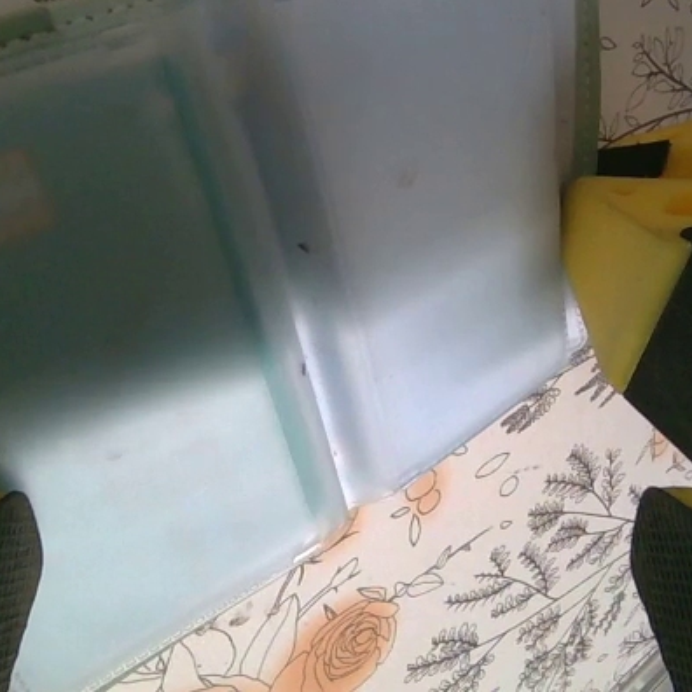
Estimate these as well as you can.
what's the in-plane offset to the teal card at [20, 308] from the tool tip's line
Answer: left 4.2 cm, up 2.8 cm
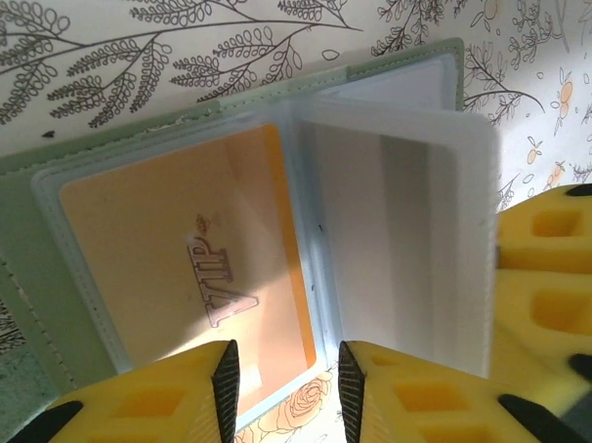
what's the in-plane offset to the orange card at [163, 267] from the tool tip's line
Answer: left 3.3 cm, up 1.6 cm
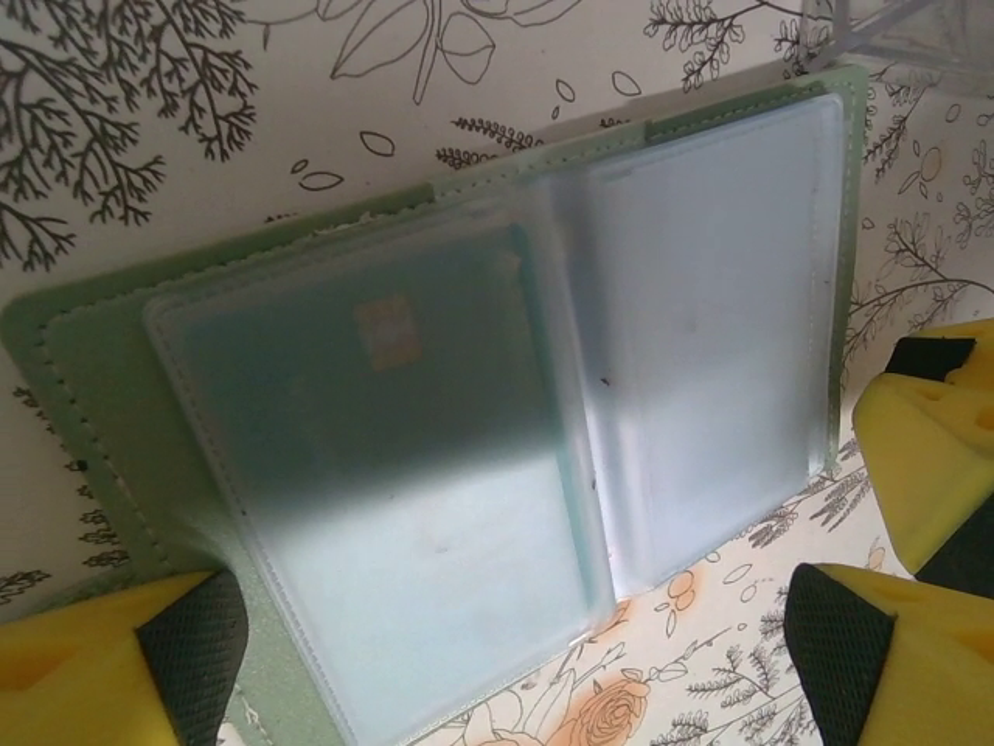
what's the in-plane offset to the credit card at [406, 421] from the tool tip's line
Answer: left 1.8 cm, up 2.1 cm
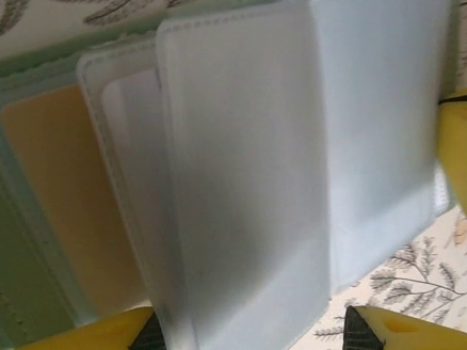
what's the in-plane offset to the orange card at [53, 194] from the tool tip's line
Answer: left 4.5 cm, up 2.8 cm
